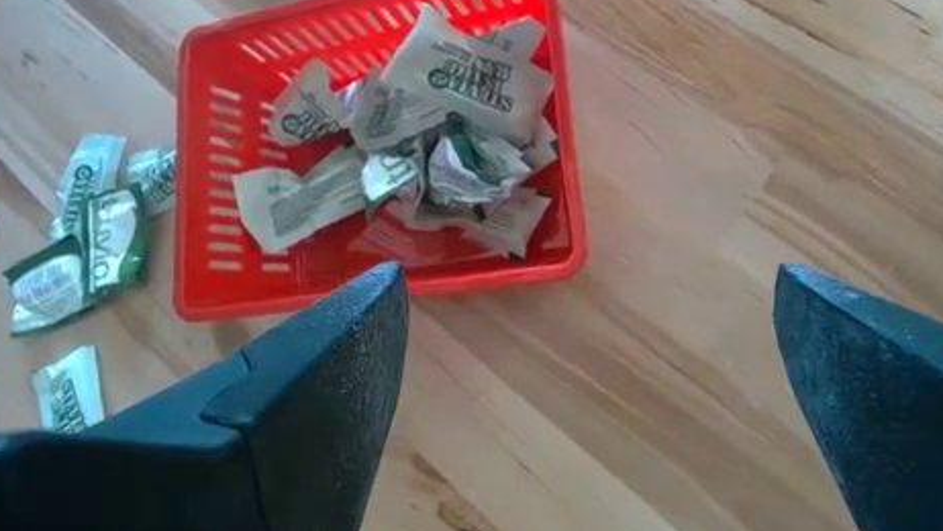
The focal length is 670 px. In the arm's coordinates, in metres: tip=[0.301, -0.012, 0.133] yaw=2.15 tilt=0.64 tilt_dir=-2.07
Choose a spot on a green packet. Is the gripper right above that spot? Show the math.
Green packet: pixel (70, 274)
Spot straight below the gripper: (700, 301)
Error right in the picture ~ -0.299 m
Error up in the picture ~ 0.011 m
Picture right, in the arm's axes = (cos(yaw), sin(yaw)) = (cos(2.15), sin(2.15)) = (-0.547, 0.837)
Picture up, in the arm's axes = (-sin(yaw), cos(yaw)) = (-0.837, -0.547)
Move = error right * picture right + error up * picture up = -0.299 * (-0.547, 0.837) + 0.011 * (-0.837, -0.547) = (0.154, -0.256) m
New position = tip + move = (0.301, -0.012) + (0.154, -0.256) = (0.455, -0.268) m
Length of the move = sqrt(0.154**2 + (-0.256)**2) = 0.299 m
Lined up (within 0.02 m)? 0.299 >= 0.02, so no
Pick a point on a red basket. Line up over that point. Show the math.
Red basket: pixel (348, 27)
Spot straight below the gripper: (700, 301)
Error right in the picture ~ -0.125 m
Error up in the picture ~ 0.105 m
Picture right, in the arm's axes = (cos(yaw), sin(yaw)) = (cos(2.15), sin(2.15)) = (-0.547, 0.837)
Picture up, in the arm's axes = (-sin(yaw), cos(yaw)) = (-0.837, -0.547)
Move = error right * picture right + error up * picture up = -0.125 * (-0.547, 0.837) + 0.105 * (-0.837, -0.547) = (-0.020, -0.162) m
New position = tip + move = (0.301, -0.012) + (-0.020, -0.162) = (0.281, -0.174) m
Length of the move = sqrt((-0.020)**2 + (-0.162)**2) = 0.163 m
Lined up before the move (within 0.02 m)? 0.163 >= 0.02, so no
